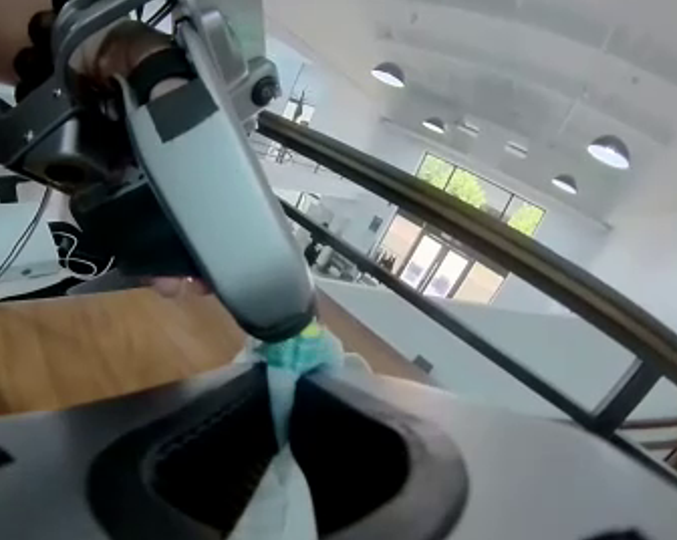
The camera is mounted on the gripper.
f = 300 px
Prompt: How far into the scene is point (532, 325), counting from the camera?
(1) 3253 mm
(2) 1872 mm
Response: 2

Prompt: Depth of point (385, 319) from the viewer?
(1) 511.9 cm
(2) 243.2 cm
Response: 2

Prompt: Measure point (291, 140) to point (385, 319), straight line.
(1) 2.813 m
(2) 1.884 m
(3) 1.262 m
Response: 2

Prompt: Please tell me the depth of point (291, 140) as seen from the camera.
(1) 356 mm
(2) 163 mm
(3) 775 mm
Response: 3

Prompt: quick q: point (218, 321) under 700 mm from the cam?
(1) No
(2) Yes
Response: 2

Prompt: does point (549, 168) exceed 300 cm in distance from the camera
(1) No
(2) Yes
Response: 2

